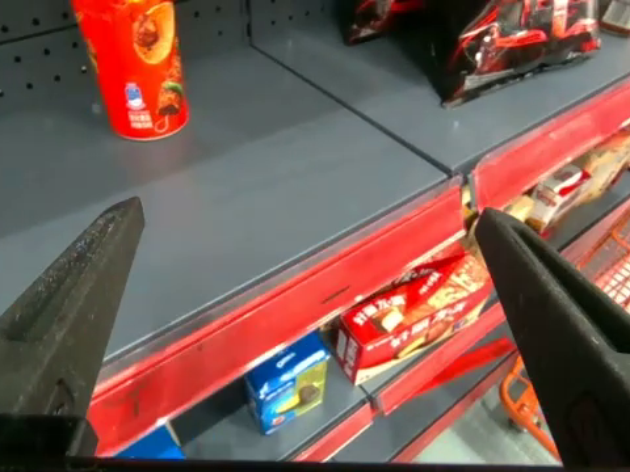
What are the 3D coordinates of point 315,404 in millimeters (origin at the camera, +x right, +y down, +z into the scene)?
(-1, 236, 607)

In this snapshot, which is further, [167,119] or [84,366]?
[167,119]

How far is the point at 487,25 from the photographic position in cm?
37.7

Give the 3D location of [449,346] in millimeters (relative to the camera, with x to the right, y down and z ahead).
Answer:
(213, 178, 716)

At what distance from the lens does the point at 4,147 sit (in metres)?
0.32

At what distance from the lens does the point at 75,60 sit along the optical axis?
0.37 meters

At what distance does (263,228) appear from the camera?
275 millimetres

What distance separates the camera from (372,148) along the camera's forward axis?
0.35m

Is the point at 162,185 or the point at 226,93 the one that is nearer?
the point at 162,185

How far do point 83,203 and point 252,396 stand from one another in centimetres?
34.2

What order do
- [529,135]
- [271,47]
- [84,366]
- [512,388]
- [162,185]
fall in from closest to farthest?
[84,366] → [162,185] → [529,135] → [271,47] → [512,388]

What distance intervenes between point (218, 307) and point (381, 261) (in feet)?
0.38

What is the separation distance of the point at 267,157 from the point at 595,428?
278mm

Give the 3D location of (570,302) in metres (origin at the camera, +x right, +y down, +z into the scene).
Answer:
(0.052, 0.014, 0.095)

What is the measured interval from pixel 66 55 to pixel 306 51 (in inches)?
9.25

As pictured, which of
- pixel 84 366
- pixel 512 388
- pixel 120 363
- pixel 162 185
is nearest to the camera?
pixel 84 366

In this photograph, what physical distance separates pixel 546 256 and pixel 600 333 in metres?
0.02

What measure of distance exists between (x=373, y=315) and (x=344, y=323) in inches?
1.68

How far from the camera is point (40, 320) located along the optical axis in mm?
78

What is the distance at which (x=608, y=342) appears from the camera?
0.09 m

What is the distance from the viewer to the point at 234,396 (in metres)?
0.60

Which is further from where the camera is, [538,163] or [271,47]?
[271,47]

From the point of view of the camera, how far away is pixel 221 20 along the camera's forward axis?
1.417ft
